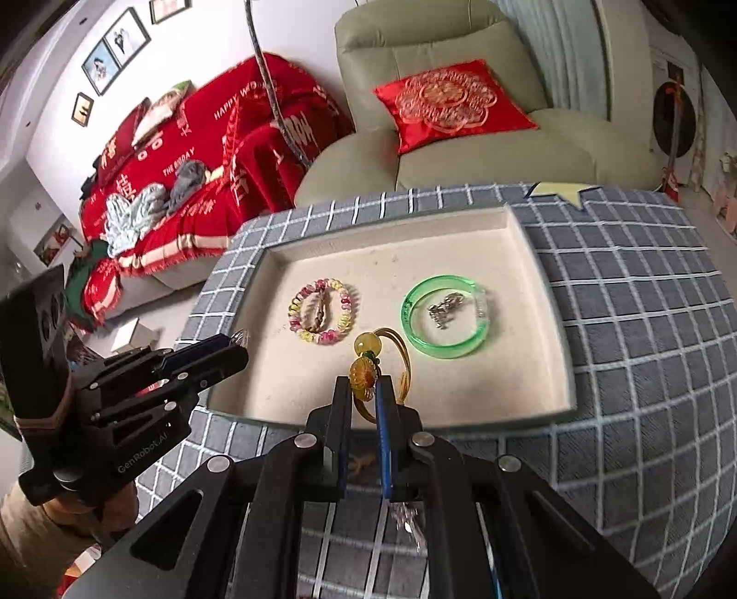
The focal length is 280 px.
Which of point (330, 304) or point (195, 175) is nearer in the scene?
point (330, 304)

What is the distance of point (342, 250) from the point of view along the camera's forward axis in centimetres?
32.7

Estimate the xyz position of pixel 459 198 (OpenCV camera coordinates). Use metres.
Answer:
(0.128, -0.150, 0.329)

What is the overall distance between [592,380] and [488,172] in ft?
1.65

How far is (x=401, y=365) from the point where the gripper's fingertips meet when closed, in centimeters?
10.0

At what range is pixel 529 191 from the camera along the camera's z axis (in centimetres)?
29.6

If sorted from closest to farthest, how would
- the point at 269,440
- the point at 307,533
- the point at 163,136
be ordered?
1. the point at 307,533
2. the point at 269,440
3. the point at 163,136

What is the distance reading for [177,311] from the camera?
56.40 inches

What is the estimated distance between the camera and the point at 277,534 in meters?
0.04

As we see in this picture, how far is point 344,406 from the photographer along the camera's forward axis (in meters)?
0.10

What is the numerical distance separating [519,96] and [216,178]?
1.38 metres

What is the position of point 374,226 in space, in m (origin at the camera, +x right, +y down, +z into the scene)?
(0.014, -0.096, 0.297)

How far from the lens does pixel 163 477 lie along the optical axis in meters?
0.23

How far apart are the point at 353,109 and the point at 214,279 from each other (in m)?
0.94

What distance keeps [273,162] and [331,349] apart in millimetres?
740

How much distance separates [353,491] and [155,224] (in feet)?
5.20

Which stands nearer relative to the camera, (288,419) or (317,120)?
(288,419)

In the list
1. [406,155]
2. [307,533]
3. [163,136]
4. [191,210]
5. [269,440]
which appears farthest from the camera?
[163,136]

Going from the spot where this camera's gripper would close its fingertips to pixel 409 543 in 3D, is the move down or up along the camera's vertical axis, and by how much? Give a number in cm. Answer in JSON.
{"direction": "down", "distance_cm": 11.8}

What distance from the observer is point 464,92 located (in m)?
0.60

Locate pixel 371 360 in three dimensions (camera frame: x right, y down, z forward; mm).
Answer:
(5, 22, 136)

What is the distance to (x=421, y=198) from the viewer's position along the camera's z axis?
0.35m

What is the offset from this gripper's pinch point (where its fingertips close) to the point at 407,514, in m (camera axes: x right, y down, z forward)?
(0.031, 0.100, 0.028)

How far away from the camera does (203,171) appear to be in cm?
122.4

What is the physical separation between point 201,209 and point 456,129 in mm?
971

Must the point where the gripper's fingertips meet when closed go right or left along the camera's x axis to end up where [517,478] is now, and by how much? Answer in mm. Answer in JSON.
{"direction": "right", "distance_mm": 39}

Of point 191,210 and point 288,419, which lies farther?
point 191,210
